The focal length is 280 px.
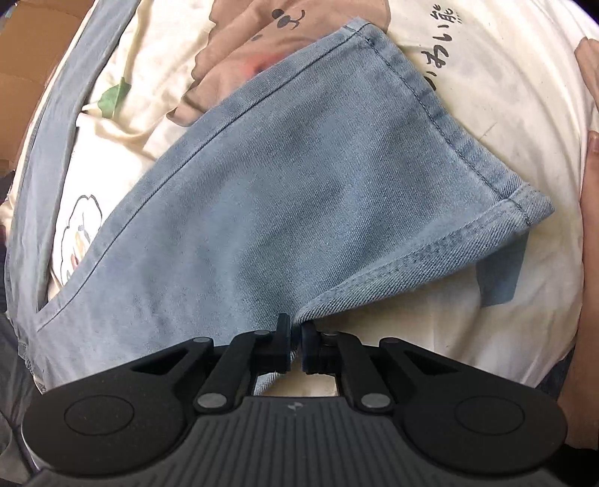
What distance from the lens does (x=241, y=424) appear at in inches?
1.85

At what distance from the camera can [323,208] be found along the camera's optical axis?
152 mm

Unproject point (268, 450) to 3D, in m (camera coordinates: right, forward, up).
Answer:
(-0.006, 0.041, -0.035)

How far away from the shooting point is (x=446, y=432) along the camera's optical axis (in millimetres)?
42

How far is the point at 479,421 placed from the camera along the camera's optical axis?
42 millimetres

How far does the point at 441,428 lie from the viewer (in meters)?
0.043

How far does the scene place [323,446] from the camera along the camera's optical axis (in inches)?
1.68

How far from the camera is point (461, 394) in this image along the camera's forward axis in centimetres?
5.2

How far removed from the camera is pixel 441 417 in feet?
0.151

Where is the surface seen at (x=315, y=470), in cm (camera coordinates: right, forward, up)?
(0.2, 3.7, -3.7)

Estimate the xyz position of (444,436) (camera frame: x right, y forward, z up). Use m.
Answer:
(0.028, 0.041, -0.035)

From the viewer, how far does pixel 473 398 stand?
0.050 m
